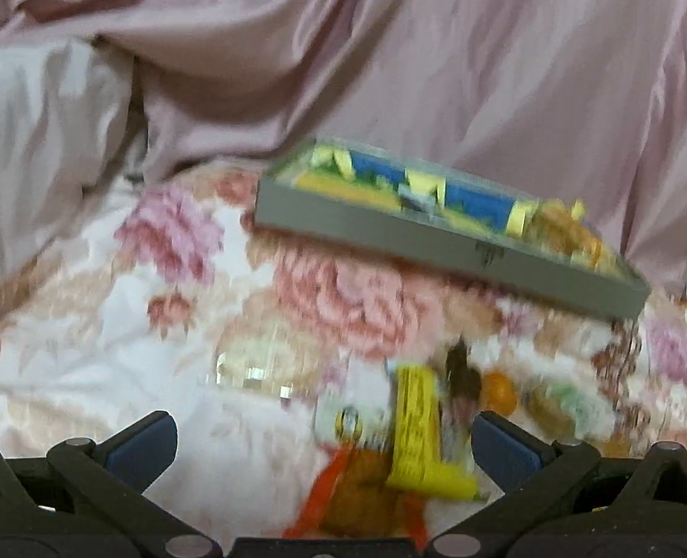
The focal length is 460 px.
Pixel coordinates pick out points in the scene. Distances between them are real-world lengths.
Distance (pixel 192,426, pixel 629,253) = 77 cm
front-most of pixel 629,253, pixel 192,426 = pixel 192,426
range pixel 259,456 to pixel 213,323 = 13 cm
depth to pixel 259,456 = 25 cm
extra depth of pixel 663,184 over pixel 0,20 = 30 cm
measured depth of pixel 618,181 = 70 cm
